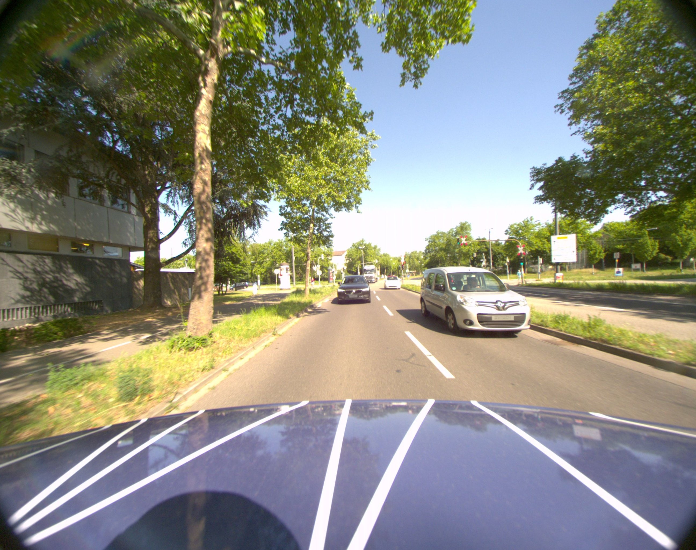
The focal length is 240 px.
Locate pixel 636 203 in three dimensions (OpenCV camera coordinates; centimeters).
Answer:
(2118, -542, 1802)

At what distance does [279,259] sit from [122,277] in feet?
215

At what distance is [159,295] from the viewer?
42.5ft

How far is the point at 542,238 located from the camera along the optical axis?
54.1 metres

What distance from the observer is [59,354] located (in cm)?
602

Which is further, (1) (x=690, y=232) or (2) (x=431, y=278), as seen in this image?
(1) (x=690, y=232)

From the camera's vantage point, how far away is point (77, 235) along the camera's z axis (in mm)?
11450

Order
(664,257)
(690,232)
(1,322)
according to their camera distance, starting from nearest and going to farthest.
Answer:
(1,322), (690,232), (664,257)

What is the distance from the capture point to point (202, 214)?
4.98 metres

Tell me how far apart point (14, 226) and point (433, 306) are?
1571cm

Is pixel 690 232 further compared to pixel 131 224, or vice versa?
pixel 690 232

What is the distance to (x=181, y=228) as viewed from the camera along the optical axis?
1243 centimetres

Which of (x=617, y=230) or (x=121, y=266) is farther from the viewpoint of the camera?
(x=617, y=230)

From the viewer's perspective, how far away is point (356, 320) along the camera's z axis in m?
9.45

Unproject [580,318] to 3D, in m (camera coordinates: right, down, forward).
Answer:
(8.31, 1.46, 8.77)

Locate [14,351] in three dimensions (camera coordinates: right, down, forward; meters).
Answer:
(-8.59, 1.89, 6.27)

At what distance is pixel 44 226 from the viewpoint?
1019 centimetres

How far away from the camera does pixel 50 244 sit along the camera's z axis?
10.9 m

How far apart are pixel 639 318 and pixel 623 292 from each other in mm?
10643

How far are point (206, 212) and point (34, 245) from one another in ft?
38.3

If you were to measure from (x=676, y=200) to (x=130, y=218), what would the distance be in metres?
30.8

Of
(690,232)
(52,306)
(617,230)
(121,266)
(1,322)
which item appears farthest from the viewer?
(617,230)

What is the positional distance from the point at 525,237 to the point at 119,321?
70.9 meters
